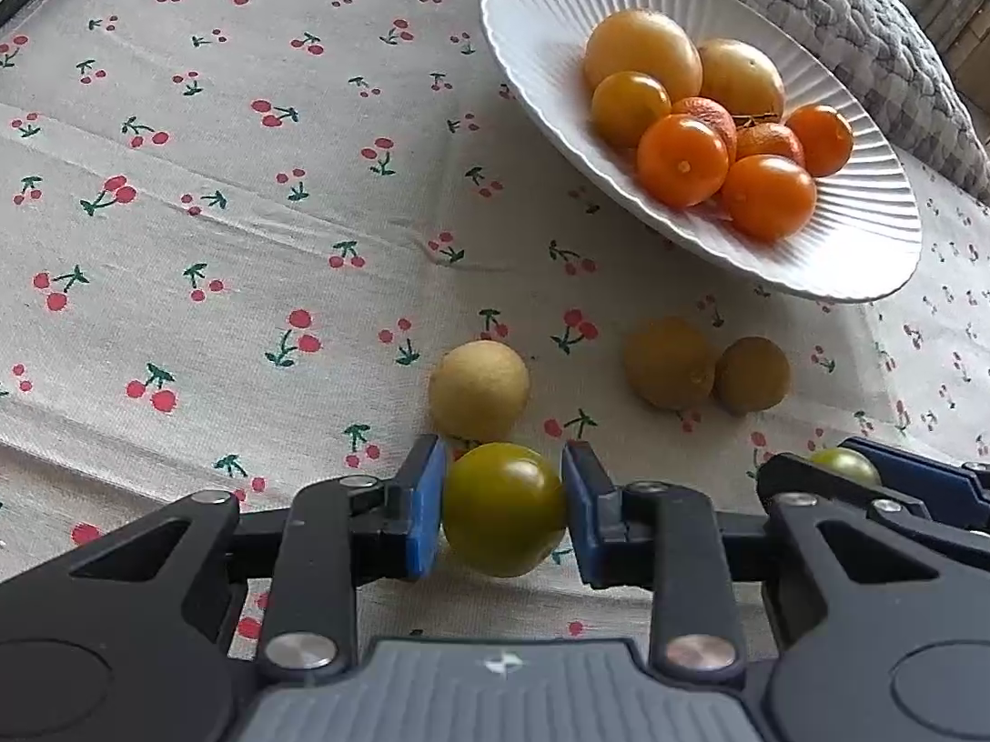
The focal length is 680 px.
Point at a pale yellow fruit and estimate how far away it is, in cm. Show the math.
Location: (479, 384)
Opposite edges: (430, 383), (527, 396)
Span in pixels = sqrt((527 - 430)^2 + (396 - 383)^2) = 98 px
Actual span ≈ 2.5 cm
Depth = focal length * actual span / span in pixels = 680 * 2.5 / 98 = 17.3 cm
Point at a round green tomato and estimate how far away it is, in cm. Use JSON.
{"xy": [504, 511], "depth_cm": 13.5}
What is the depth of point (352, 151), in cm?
22.5
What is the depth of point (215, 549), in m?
0.081
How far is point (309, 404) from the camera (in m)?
0.170
